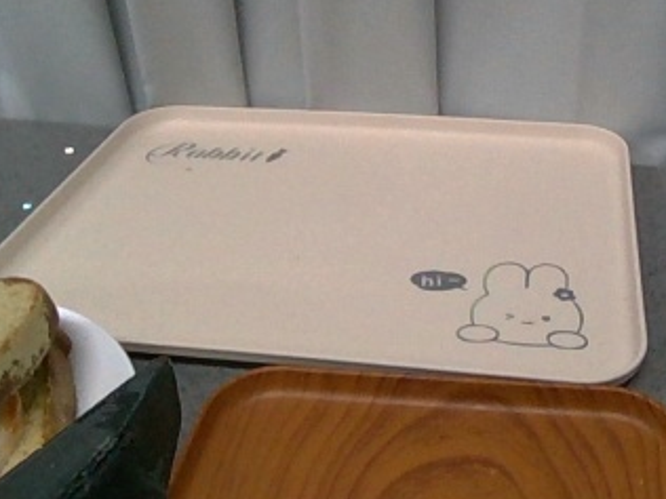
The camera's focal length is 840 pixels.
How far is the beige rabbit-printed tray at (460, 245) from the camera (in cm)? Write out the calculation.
Physical size ≈ 37.7 cm
Opposite edges: (27, 217), (637, 257)
Size in pixels = √((637 - 27)² + (257 - 217)²) = 611 px
Depth = focal length × physical size / size in pixels = 840 × 37.7 / 611 = 51.8 cm
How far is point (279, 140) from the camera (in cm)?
62.2
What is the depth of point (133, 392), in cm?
8.9
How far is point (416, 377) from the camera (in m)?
0.401
